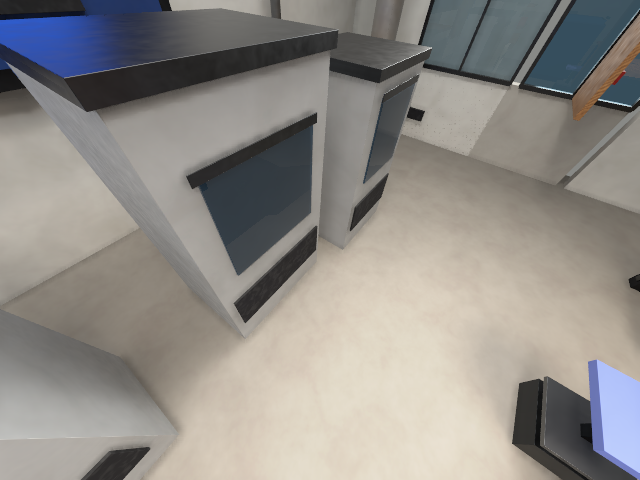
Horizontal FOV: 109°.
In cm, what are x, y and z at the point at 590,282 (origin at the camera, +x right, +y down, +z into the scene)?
(261.4, 41.1, 219.1)

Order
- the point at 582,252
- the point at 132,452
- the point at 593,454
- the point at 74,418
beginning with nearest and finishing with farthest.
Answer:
1. the point at 74,418
2. the point at 132,452
3. the point at 593,454
4. the point at 582,252

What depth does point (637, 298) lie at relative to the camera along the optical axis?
210.2cm

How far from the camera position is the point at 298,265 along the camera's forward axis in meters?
1.808

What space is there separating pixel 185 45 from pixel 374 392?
1.952 metres

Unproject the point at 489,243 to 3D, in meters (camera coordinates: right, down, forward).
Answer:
(1.836, 0.038, 2.456)

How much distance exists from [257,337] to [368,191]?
1520 millimetres

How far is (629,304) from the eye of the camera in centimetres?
205.7

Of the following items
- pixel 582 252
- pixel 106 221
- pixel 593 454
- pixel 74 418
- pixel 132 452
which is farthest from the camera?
pixel 582 252

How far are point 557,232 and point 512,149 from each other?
1387mm

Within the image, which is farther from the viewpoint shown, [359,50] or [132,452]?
[359,50]

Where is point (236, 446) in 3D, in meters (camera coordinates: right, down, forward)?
(-0.487, 1.205, 1.324)

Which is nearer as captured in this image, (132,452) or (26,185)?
(132,452)

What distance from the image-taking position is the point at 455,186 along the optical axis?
310.8 centimetres

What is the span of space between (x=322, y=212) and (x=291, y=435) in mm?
1637

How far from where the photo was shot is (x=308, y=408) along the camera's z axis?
4.774ft

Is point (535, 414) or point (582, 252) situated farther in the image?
point (582, 252)

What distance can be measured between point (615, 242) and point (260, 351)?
3955 mm

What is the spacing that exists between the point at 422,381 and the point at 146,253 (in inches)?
101.67

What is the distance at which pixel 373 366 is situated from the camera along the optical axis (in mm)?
1630

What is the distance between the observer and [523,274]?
221.4cm

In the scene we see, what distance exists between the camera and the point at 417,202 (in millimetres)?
2846

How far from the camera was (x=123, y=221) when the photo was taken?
7.221ft
